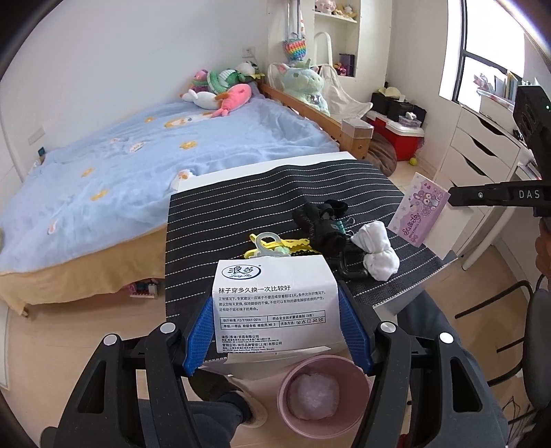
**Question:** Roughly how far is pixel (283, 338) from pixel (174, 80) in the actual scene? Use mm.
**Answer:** 1576 millimeters

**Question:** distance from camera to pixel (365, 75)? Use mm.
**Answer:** 1180 millimeters

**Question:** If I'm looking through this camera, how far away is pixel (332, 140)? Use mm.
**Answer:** 555 millimeters

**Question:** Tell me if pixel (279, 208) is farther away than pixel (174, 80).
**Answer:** no

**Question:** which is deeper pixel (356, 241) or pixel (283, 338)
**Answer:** pixel (356, 241)

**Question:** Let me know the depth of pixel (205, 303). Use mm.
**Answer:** 92 millimeters

